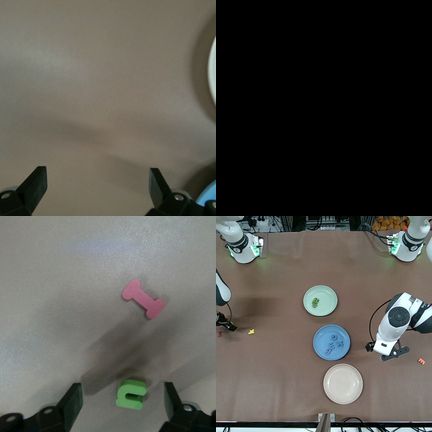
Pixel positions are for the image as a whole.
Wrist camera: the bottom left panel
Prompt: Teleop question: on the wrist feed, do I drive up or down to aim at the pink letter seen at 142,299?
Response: Up, in the camera frame.

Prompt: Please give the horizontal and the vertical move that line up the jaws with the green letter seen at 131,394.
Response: Roughly 0.008 m right and 0.003 m down.

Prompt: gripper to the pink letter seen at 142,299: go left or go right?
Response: Right, that's it.

